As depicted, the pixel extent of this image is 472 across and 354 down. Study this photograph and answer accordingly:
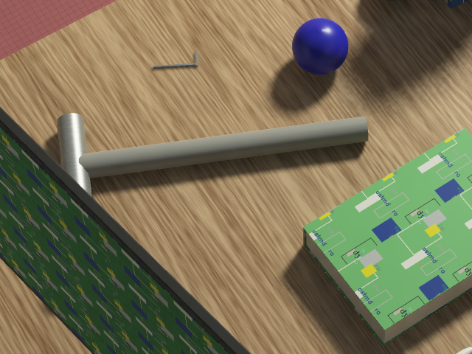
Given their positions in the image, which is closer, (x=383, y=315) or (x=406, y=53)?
(x=383, y=315)

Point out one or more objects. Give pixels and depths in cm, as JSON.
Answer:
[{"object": "hammer", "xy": [196, 147], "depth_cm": 173.8}, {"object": "hex key", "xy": [181, 65], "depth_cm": 181.3}]

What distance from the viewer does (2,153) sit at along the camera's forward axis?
1.313 meters

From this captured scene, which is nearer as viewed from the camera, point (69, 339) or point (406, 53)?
point (69, 339)

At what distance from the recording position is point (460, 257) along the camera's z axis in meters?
1.655

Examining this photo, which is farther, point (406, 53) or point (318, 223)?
point (406, 53)

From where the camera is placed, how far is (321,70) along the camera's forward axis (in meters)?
1.773

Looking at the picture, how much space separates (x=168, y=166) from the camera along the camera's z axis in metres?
1.743

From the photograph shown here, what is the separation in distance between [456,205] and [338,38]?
21.2cm

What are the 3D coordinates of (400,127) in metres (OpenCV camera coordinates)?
(0.163, -0.049, 1.769)

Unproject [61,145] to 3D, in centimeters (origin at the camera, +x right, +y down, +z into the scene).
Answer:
(-17.1, -3.1, 175.0)

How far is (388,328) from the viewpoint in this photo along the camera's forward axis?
1628mm

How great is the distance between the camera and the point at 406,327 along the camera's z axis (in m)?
1.655

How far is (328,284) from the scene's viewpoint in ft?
5.533

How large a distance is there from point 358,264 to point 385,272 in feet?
0.087

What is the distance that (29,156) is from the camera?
1.257 m

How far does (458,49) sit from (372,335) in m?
0.332

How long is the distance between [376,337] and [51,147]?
0.380m
